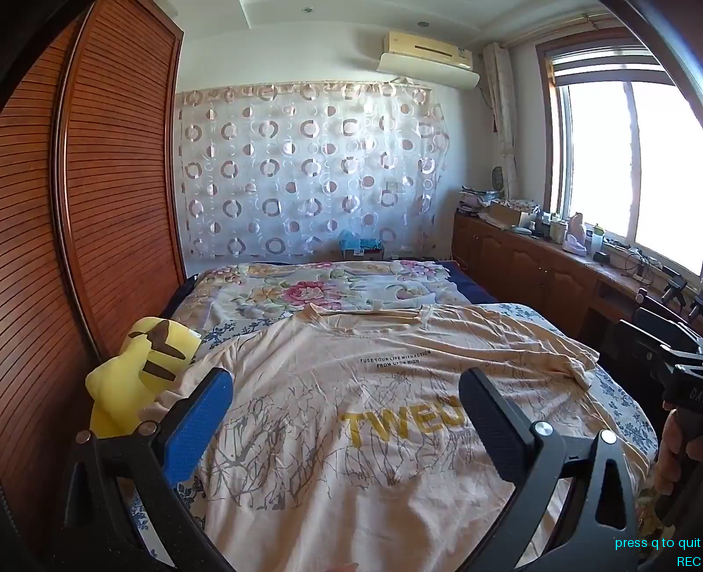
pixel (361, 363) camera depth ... 36 centimeters.
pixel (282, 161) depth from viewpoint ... 181 centimeters.
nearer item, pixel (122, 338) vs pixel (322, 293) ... Pixel (122, 338).
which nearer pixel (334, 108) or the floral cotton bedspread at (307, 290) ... The floral cotton bedspread at (307, 290).
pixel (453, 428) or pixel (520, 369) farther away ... Pixel (520, 369).
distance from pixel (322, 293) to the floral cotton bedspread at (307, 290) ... 8 centimeters.
